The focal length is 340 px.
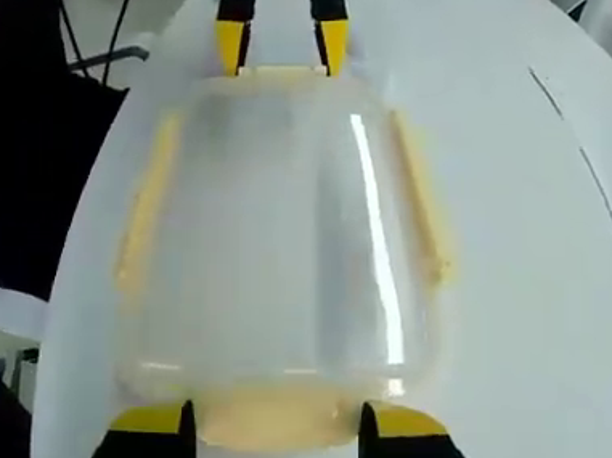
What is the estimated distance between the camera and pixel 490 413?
184 millimetres

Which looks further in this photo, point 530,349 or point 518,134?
point 518,134

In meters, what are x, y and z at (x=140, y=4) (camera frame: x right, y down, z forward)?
(-1.393, -2.055, 2.266)

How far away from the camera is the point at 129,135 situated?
299 millimetres

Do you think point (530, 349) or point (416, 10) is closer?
point (530, 349)

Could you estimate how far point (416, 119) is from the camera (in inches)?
12.74

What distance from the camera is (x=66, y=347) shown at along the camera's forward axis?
0.631 ft

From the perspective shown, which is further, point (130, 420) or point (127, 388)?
point (127, 388)

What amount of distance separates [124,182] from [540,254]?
376mm

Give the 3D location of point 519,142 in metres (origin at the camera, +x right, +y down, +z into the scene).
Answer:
(0.245, -0.103, 0.324)

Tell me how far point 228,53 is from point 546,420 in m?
0.360

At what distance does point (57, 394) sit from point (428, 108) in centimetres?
42.9

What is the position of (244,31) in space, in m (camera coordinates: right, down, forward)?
(-0.040, -0.142, 0.210)

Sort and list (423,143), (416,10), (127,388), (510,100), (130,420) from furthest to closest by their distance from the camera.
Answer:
(416,10)
(510,100)
(423,143)
(127,388)
(130,420)

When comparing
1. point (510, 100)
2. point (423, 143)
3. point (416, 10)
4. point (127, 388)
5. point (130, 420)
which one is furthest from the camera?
point (416, 10)

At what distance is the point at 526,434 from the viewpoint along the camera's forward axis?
0.174 meters

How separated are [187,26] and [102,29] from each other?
254.5 centimetres

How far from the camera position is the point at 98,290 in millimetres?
217

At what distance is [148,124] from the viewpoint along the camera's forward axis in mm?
307

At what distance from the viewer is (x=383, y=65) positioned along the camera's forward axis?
1.228 feet

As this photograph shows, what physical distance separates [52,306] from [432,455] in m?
0.271

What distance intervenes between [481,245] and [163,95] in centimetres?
34.8

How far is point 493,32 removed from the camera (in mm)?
493
